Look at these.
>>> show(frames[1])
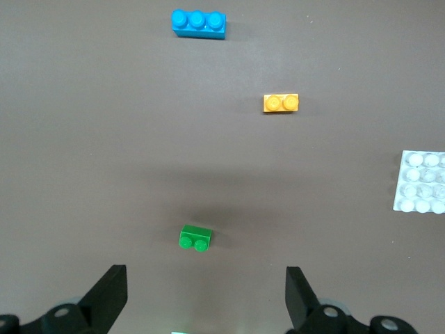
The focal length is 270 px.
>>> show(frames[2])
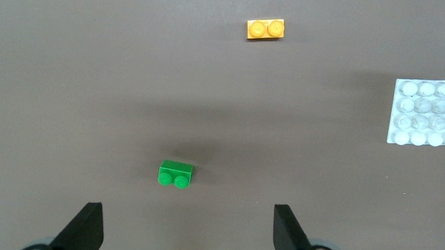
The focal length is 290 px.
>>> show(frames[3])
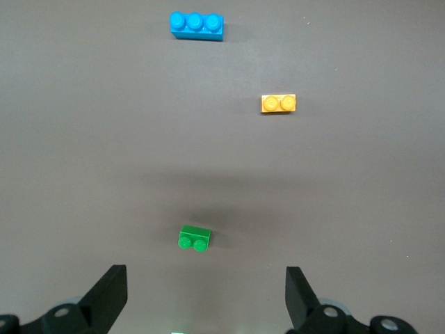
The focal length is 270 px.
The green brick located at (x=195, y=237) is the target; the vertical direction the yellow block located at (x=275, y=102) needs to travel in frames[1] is down.
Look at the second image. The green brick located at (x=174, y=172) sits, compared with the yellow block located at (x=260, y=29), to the left in the photo.
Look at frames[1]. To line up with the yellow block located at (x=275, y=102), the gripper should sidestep right.
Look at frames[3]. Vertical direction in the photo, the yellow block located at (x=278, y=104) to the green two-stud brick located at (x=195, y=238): down.
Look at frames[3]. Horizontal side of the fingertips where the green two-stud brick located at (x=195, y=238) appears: left
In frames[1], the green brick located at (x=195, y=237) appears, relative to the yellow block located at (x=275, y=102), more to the left.
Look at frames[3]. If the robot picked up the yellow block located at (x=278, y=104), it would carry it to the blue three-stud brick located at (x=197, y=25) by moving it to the left in the frame.
